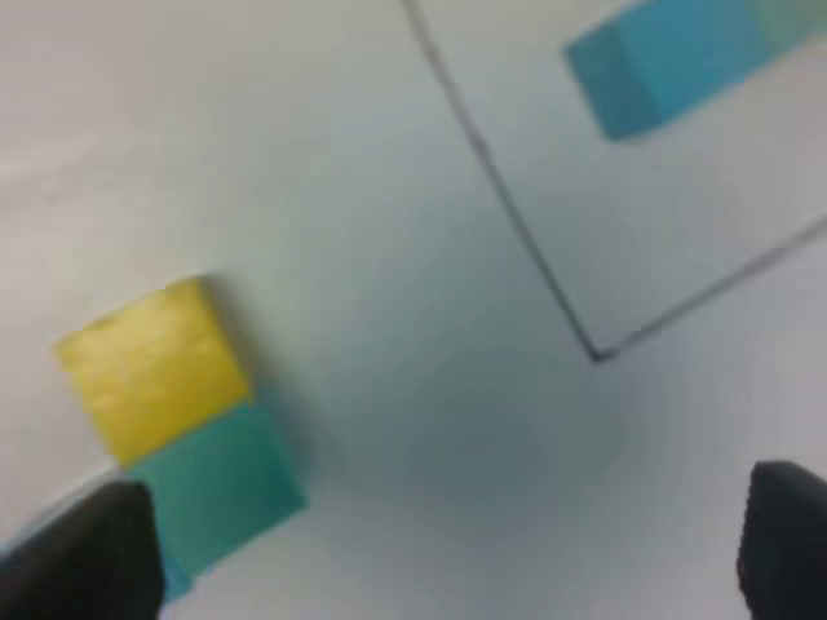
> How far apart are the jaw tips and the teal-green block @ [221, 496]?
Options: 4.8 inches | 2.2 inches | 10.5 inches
4.8 inches
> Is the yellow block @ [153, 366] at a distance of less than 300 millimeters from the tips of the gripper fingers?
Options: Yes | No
Yes
